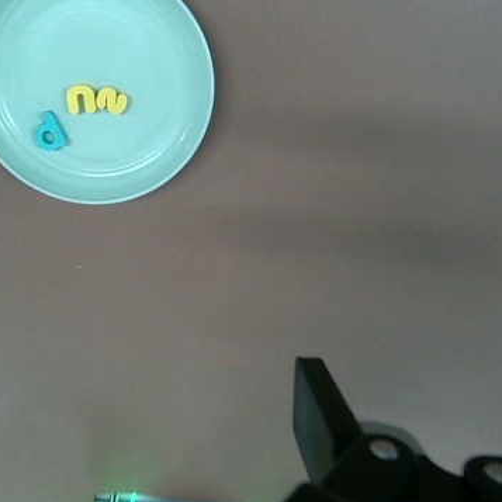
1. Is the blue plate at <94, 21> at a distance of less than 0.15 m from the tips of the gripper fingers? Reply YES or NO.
NO
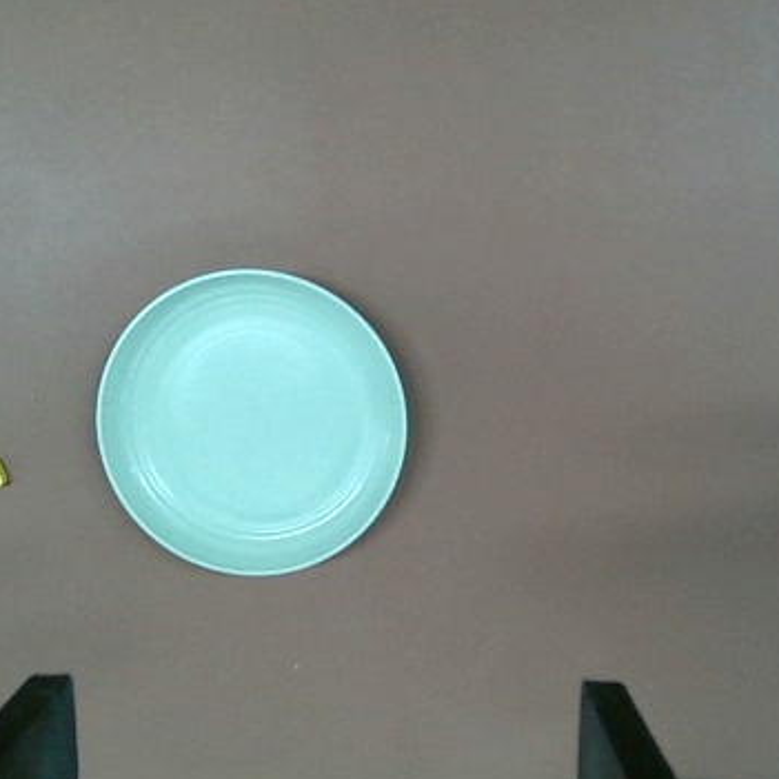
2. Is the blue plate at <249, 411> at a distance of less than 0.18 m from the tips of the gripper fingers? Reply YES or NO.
NO
